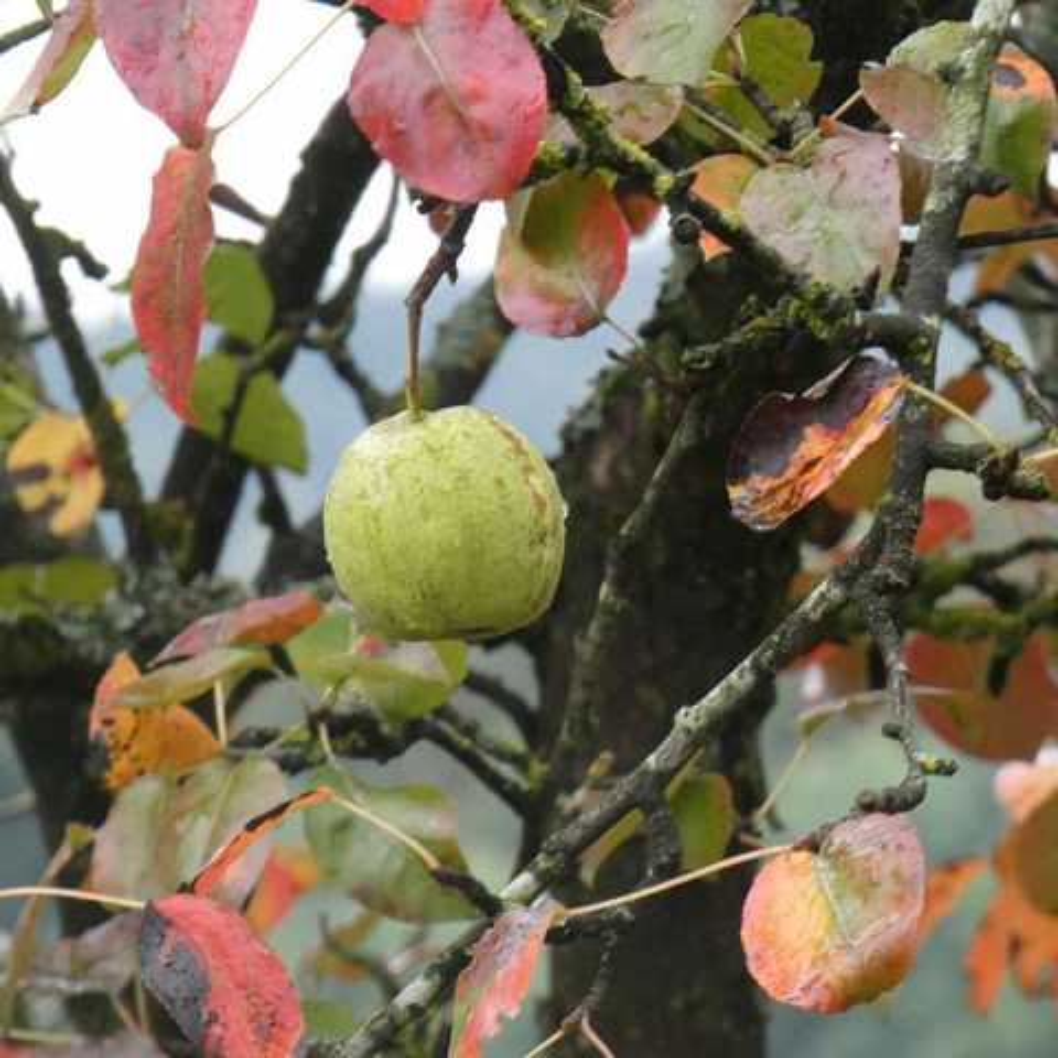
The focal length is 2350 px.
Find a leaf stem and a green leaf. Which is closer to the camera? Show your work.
Leaf stem: at (673, 882), depth: about 45.5 cm
Green leaf: at (186, 829), depth: about 60.3 cm
Comparison: 45.5 < 60.3
Closer to the camera: leaf stem
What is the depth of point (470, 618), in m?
0.502
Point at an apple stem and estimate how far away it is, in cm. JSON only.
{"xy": [413, 362], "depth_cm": 50.0}
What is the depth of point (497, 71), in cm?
43.4
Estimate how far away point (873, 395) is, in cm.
43.9
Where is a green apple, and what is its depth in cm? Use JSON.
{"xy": [446, 525], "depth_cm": 48.9}
